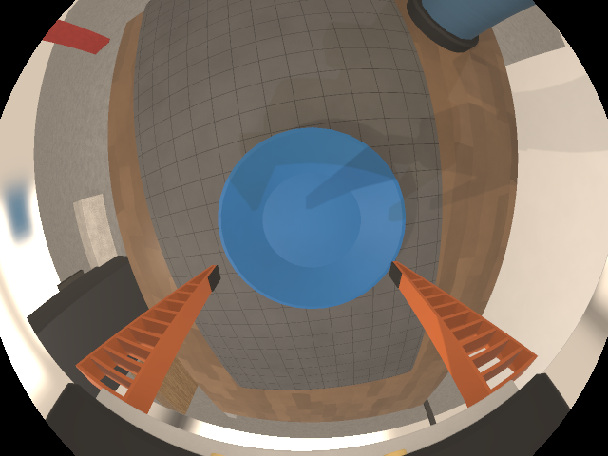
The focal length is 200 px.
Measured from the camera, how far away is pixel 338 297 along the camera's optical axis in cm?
17.6

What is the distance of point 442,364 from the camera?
0.828ft

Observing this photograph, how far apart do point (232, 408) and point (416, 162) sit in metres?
0.59

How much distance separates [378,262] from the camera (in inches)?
6.58

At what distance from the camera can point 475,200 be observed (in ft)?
0.54

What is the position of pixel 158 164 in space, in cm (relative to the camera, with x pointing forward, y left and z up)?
(16.5, 15.3, 6.6)

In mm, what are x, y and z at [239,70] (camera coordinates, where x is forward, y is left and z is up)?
(137, 58, 143)

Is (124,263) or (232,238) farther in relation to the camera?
(124,263)

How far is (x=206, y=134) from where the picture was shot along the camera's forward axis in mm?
156

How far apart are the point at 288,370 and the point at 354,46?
404 mm

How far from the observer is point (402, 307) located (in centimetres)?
20.5

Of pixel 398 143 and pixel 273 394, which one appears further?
pixel 273 394

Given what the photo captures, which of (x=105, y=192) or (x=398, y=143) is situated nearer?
(x=398, y=143)

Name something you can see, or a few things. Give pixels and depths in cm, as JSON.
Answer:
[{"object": "plate", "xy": [312, 218], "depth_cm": 17.3}]

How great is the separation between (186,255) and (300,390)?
29.5 centimetres

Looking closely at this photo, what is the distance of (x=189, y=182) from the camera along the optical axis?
170mm

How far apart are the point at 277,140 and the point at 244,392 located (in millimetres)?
426

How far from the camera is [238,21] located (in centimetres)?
11.7
